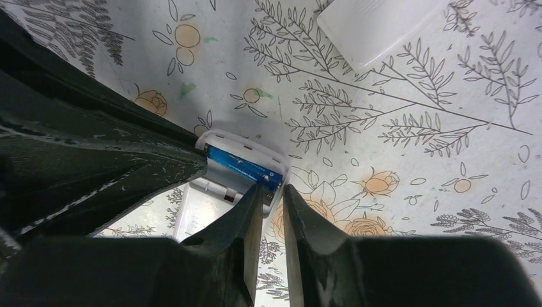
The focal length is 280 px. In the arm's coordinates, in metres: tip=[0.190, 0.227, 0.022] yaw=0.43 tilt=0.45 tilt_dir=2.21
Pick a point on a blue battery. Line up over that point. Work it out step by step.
Blue battery: at (247, 169)
Where the gripper would land: (272, 190)
Error right in the picture ≈ -0.013 m
Error up in the picture ≈ 0.013 m
Picture right, in the arm's axes = (cos(yaw), sin(yaw)) = (cos(0.43), sin(0.43)) = (0.909, 0.417)
Picture up, in the arm's axes = (-sin(yaw), cos(yaw)) = (-0.417, 0.909)
Move = error right · picture right + error up · picture up = -0.013 · (0.909, 0.417) + 0.013 · (-0.417, 0.909) = (-0.017, 0.006) m
Goal = tip + move = (0.190, 0.227) + (-0.017, 0.006) = (0.173, 0.233) m
Distance to move = √((-0.017)² + 0.006²) = 0.018 m
Lined up before moving (within 0.02 m)? 0.018 < 0.02, so yes
